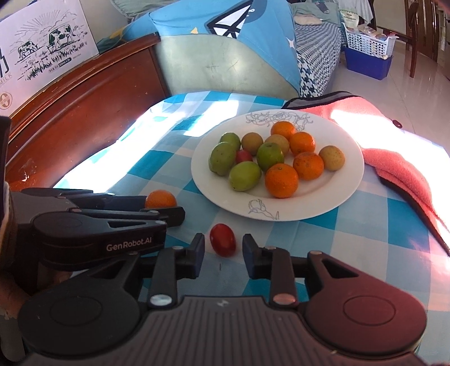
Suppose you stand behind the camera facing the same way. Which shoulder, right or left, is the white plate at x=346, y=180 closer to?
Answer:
Right.
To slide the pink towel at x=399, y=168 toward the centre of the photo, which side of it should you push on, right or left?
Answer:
Right.
